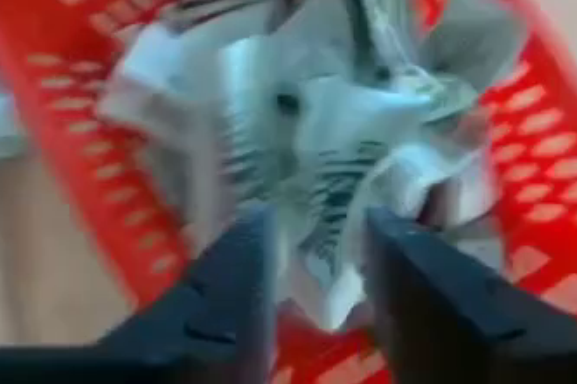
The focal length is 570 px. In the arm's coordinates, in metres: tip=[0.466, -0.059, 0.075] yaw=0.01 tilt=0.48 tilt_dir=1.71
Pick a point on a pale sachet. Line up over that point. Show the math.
Pale sachet: at (316, 282)
Going straight down, the gripper lands at: (323, 221)
Offset right in the picture ≈ -0.002 m
Offset up in the picture ≈ -0.014 m
Picture right, in the arm's axes = (cos(yaw), sin(yaw)) = (cos(0.01), sin(0.01)) = (1.000, 0.010)
Picture up, in the arm's axes = (-sin(yaw), cos(yaw)) = (-0.010, 1.000)
Move = offset right * picture right + offset up * picture up = -0.002 * (1.000, 0.010) + (-0.014) * (-0.010, 1.000) = (-0.002, -0.014) m
Target = tip + move = (0.466, -0.059) + (-0.002, -0.014) = (0.464, -0.073) m
Length of the move = sqrt((-0.002)^2 + (-0.014)^2) = 0.014 m
Lined up before moving (within 0.02 m)? 0.014 < 0.02, so yes
